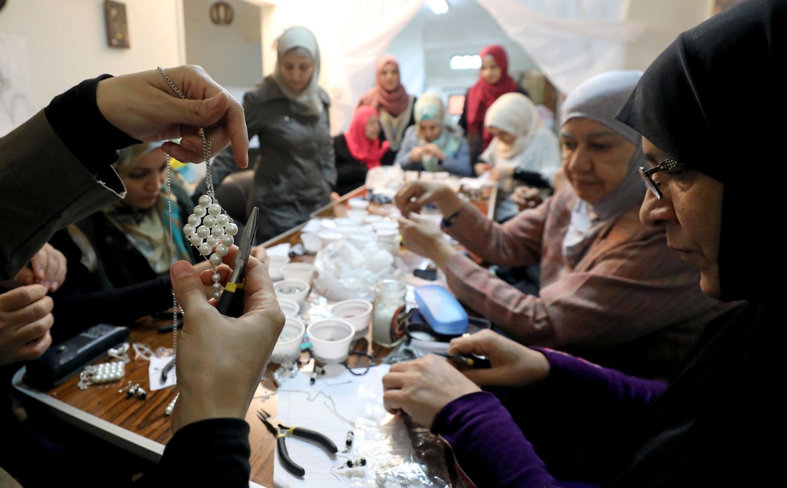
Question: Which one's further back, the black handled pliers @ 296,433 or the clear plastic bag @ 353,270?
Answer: The clear plastic bag is further.

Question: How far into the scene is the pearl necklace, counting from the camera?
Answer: 21.6 in from the camera.

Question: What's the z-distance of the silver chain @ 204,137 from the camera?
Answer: Estimated at 21.3 in.

